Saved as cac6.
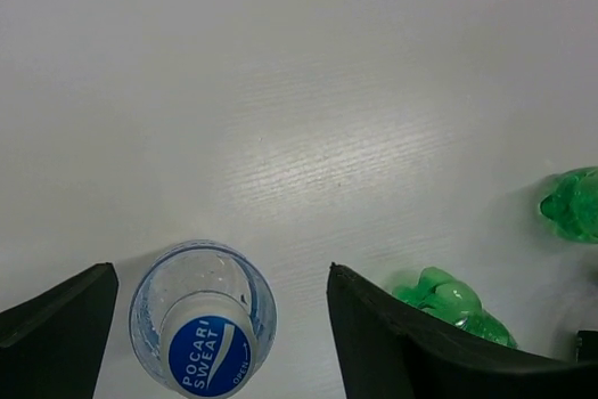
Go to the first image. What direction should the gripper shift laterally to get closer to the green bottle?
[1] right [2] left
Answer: 1
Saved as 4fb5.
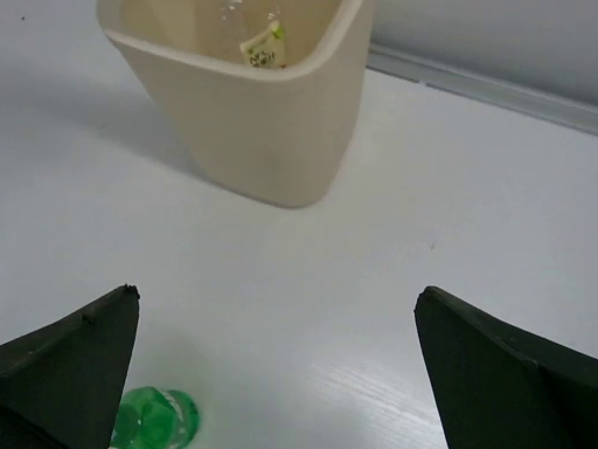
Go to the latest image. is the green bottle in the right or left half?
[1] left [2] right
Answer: 1
